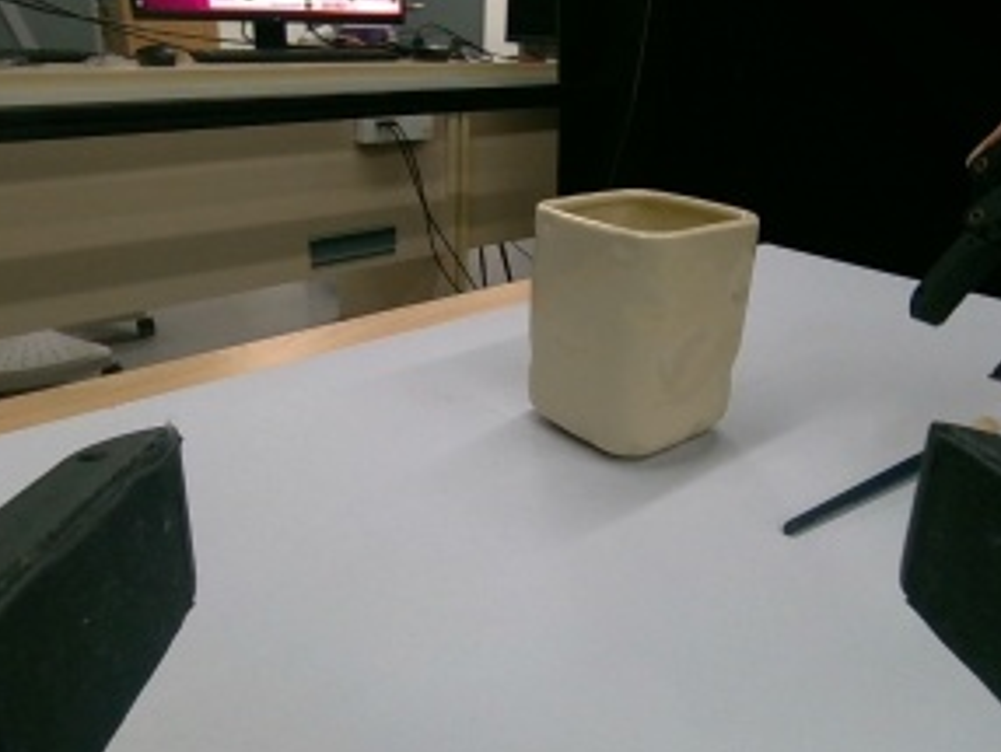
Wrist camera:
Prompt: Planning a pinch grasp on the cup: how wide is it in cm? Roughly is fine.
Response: 10 centimetres

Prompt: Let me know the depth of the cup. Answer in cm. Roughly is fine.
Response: 30 centimetres

